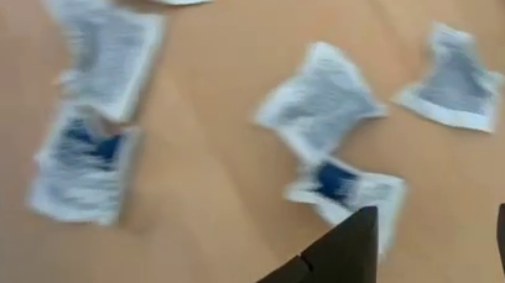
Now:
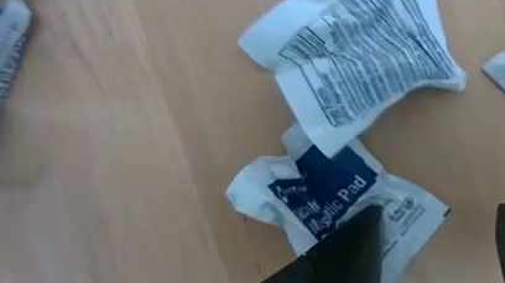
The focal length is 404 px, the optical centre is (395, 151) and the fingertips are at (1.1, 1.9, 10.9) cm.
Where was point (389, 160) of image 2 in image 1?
[360, 163]
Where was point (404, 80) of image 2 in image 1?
[350, 117]
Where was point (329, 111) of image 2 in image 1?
[315, 143]
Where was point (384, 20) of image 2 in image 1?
[331, 88]
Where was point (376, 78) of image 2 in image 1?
[335, 119]
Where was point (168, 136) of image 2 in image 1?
[225, 186]
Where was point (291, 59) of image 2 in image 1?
[285, 121]
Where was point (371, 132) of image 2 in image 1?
[340, 150]
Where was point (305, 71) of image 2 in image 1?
[294, 125]
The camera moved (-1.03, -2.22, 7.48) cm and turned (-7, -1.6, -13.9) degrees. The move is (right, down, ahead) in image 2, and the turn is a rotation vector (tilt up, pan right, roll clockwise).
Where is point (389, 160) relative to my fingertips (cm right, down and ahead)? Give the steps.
Same point in image 1: (360, 163)
Lens distortion: small
Without the rotation = (360, 163) rotated by (7, 1.6, 13.9) degrees = (375, 107)
Parallax in y = 107 - 160 = -53 px
Pixels from centre = 107 - 151 = -44 px
Depth = (focal length * move down - pixels from centre * move ahead) / parallax = (404 * (-2.22) - (-44) * 7.48) / (-53) = (-896.88 - (-329.12)) / (-53) = -567.76 / (-53) = 10.7 cm
Right of the camera = (x - centre x) * depth / focal length = (389 - 395) * 10.7 / 404 = -0.2 cm
Down from the camera = (y - centre y) * depth / focal length = (160 - 151) * 10.7 / 404 = 0.2 cm
Offset = (right, down, depth) - fingertips = (-0.2, 0.2, 10.7) - (1.1, 1.9, 10.9) = (-1.3, -1.7, -0.2) cm
Between the fingers? maybe
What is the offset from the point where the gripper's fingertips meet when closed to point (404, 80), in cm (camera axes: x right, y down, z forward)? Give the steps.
Same point in image 1: (350, 117)
Lens distortion: small
Without the rotation = (350, 117) rotated by (7, 1.6, 13.9) degrees = (376, 58)
Parallax in x = 376 - 404 = -28 px
Pixels from centre = 376 - 395 = -19 px
Depth = (focal length * move right - pixels from centre * move ahead) / parallax = (404 * (-1.03) - (-19) * 7.48) / (-28) = (-416.12 - (-142.12)) / (-28) = -274 / (-28) = 9.8 cm
Right of the camera = (x - centre x) * depth / focal length = (404 - 395) * 9.8 / 404 = 0.2 cm
Down from the camera = (y - centre y) * depth / focal length = (80 - 151) * 9.8 / 404 = -1.7 cm
Offset = (right, down, depth) - fingertips = (0.2, -1.7, 9.8) - (1.1, 1.9, 10.9) = (-0.9, -3.6, -1.1) cm
Between the fingers? no
